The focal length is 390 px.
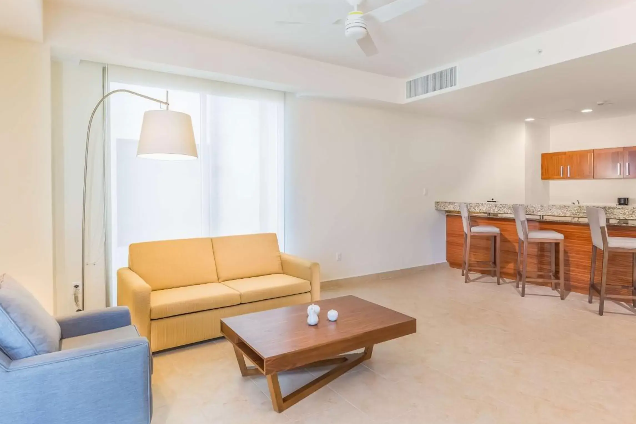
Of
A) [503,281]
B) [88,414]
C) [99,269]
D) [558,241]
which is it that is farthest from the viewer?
[503,281]

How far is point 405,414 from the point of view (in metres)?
2.33

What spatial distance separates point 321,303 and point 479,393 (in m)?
1.30

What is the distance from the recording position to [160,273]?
371cm

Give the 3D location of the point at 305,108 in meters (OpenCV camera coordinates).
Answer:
(-0.16, -1.35, 5.10)

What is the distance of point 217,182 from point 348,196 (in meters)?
1.89

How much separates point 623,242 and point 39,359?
499 centimetres

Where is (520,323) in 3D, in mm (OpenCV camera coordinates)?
(1996, 1087, 3866)

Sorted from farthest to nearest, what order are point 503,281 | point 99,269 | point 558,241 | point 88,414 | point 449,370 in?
point 503,281 > point 558,241 > point 99,269 > point 449,370 > point 88,414

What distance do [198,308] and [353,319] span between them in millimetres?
1346

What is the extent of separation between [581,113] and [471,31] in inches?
141

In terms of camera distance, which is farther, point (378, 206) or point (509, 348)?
point (378, 206)

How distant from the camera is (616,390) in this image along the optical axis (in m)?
2.56

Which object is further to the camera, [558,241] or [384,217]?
[384,217]

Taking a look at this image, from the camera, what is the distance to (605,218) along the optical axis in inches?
163

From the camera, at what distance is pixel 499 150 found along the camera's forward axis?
7.29 m

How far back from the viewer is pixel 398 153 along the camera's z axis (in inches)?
237

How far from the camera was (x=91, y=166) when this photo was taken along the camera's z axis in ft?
12.5

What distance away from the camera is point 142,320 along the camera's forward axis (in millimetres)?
3105

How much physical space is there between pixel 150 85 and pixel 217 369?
2856 millimetres

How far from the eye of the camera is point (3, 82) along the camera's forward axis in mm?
3125

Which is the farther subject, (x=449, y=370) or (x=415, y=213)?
(x=415, y=213)

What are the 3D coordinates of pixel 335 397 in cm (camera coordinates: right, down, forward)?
(12, 118, 256)
